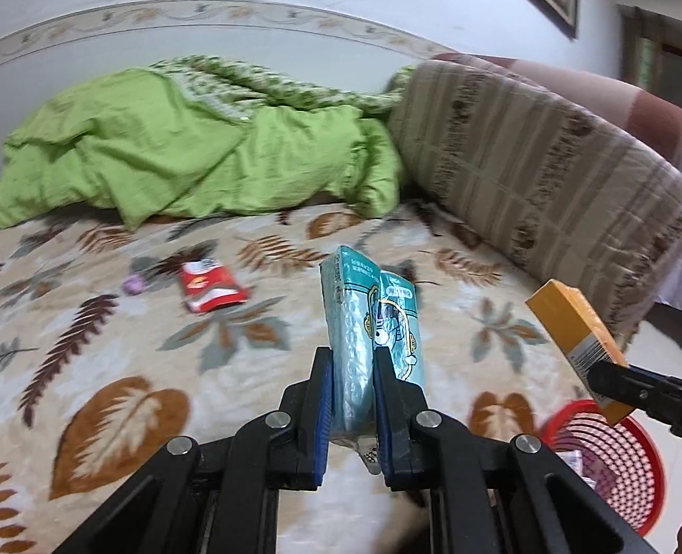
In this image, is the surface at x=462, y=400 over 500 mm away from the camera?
No.

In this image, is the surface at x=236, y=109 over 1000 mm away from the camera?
No.

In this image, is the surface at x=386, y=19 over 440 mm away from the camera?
Yes.

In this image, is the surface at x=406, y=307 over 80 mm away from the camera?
Yes.

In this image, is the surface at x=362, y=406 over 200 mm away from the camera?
No.

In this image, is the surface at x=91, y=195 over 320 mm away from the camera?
Yes.

